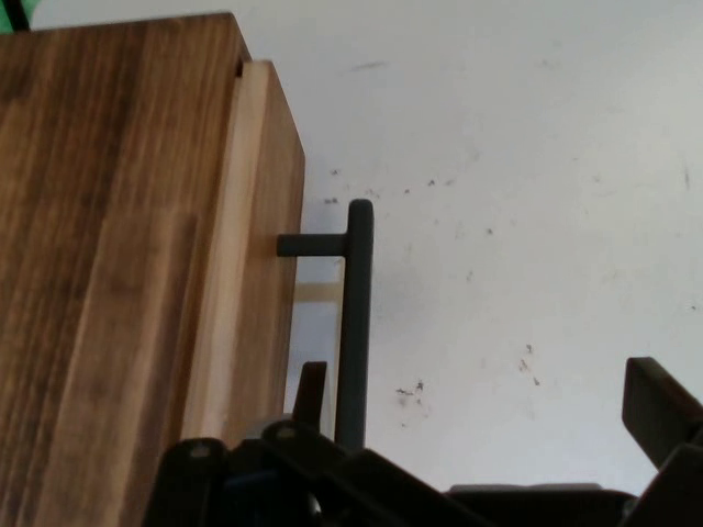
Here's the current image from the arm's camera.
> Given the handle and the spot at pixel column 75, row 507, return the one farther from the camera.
the handle
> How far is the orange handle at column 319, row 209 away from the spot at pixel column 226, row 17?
I don't see an orange handle.
